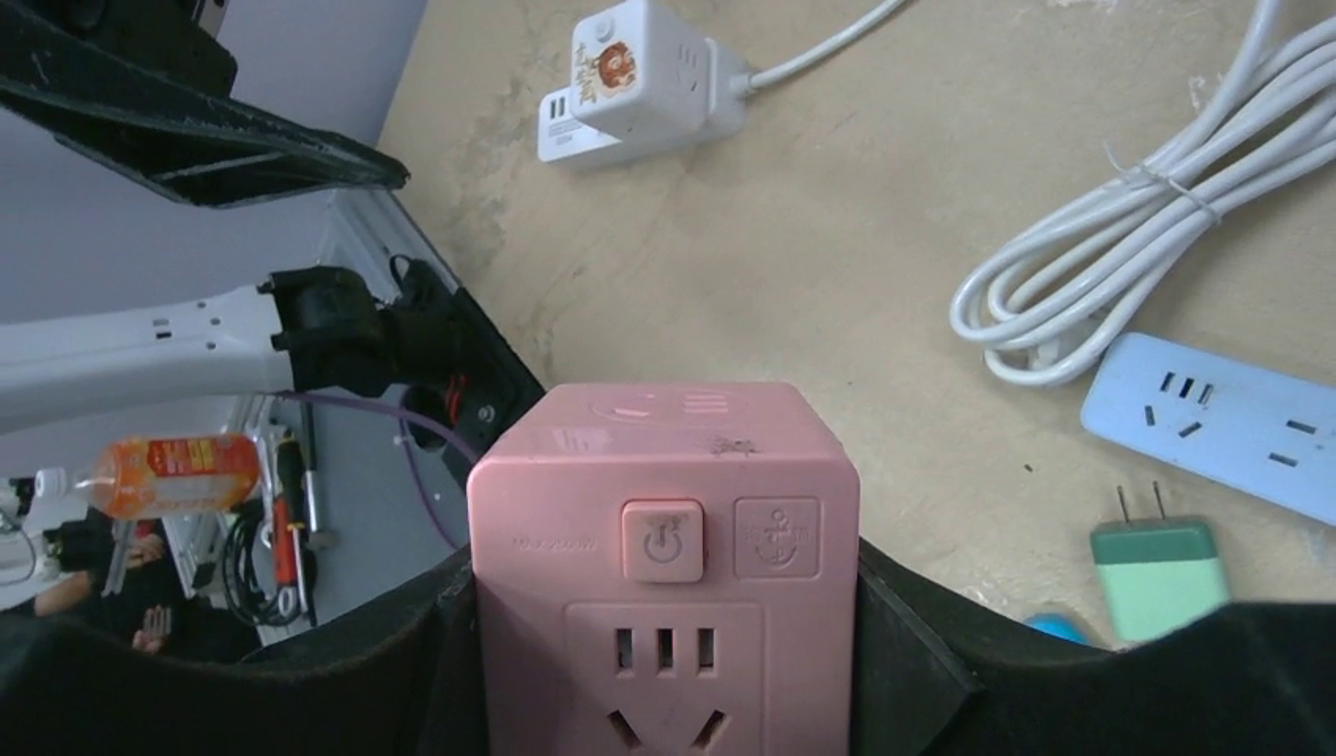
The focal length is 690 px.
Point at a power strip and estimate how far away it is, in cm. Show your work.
Location: (1226, 418)
Edge pixels: (1205, 476), (1247, 363)
Size in pixels = sqrt((1247 - 1205)^2 + (476 - 363)^2) = 121 px
Actual size ≈ 4.3 cm
Distance = focal length * actual size / size in pixels = 690 * 4.3 / 121 = 24.5 cm
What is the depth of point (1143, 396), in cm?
26.5
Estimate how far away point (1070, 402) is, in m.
0.306
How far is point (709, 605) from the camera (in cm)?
9.7
